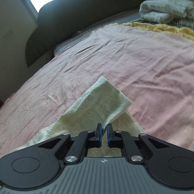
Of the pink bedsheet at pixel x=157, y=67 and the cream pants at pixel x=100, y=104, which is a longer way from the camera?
The pink bedsheet.
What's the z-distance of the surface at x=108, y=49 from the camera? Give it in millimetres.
Around 368 millimetres.
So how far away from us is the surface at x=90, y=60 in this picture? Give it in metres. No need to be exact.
Around 0.37 metres.
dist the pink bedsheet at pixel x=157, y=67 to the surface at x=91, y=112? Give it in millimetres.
Around 178 millimetres.
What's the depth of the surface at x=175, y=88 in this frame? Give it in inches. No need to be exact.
Around 7 inches.
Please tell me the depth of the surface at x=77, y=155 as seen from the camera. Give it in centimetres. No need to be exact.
Around 6 centimetres.
